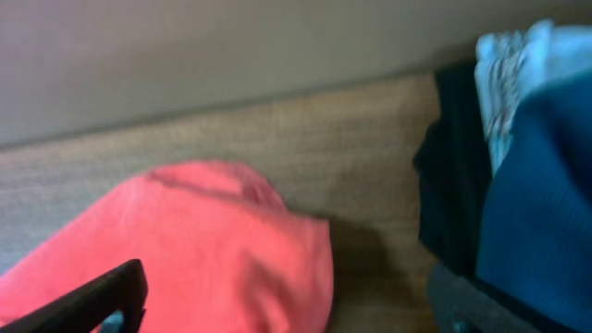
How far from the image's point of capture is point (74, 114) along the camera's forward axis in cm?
19.5

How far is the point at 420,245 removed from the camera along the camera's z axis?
0.15m

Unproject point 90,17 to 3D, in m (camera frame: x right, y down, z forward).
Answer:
(-0.090, -0.066, 0.131)

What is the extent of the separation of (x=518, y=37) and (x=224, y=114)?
0.556ft

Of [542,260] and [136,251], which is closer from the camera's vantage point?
[542,260]

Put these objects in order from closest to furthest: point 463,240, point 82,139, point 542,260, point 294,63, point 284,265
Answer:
point 542,260, point 463,240, point 284,265, point 294,63, point 82,139

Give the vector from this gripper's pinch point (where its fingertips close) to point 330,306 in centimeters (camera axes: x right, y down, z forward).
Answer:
(1.8, 3.3, 4.9)

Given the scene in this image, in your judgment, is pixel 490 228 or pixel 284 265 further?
pixel 284 265

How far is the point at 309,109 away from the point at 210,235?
0.10 m

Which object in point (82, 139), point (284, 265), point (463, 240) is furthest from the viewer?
point (82, 139)

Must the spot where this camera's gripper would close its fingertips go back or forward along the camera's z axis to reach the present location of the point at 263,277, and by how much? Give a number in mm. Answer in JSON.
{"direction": "forward", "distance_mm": 56}

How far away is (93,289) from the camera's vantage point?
71 millimetres

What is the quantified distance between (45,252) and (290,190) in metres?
0.15

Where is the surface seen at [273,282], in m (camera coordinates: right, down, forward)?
(-0.010, 0.058, 0.149)

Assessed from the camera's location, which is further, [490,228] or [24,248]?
[24,248]

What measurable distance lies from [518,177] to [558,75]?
0.09m

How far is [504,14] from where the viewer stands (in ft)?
0.51

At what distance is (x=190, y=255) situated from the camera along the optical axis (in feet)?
0.54

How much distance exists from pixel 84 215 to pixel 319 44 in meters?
0.18

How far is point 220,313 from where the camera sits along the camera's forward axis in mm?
147

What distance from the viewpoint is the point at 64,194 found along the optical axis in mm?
196

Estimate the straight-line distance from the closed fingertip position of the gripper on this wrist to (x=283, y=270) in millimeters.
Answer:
58

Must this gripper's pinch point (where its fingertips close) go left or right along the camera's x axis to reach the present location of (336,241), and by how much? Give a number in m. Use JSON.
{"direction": "right", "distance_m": 0.023}

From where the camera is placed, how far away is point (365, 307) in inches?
5.64

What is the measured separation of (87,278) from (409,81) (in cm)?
22.7

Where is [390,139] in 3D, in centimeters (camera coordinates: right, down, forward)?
(5.8, -1.6, 17.8)

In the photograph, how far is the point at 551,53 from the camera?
5.14 inches
